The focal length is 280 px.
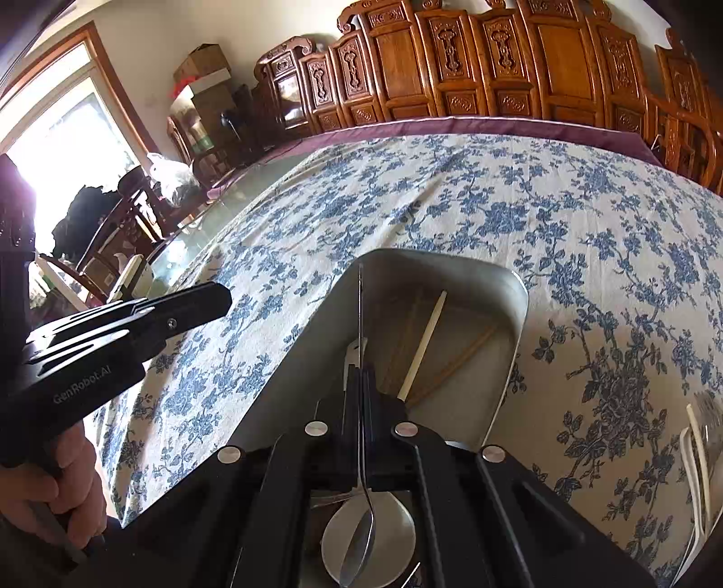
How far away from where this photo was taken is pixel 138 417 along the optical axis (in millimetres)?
241

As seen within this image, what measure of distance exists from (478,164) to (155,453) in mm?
551

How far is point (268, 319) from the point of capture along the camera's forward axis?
10.87 inches

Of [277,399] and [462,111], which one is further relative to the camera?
[462,111]

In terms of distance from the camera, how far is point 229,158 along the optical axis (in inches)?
54.86

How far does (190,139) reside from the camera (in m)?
1.329

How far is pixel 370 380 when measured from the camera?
4.26 inches

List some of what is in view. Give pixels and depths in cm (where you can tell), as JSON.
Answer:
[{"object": "pale cream chopstick", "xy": [423, 346], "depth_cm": 18.6}, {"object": "white round spoon bowl", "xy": [398, 534], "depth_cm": 11.8}, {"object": "grey metal rectangular tray", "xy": [520, 326]}]

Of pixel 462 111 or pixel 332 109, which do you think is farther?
pixel 332 109

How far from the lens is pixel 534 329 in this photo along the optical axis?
0.173 m

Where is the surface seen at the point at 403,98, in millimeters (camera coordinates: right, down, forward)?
(192, -905, 961)

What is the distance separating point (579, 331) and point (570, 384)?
43 millimetres

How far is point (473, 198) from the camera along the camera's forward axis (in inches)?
11.55

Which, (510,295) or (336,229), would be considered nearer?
(510,295)

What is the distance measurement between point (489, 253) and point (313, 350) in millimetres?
175

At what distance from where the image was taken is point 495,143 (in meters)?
0.382

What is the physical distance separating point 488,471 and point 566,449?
114 mm

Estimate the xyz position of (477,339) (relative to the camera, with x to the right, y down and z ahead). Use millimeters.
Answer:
(83, 24, 184)
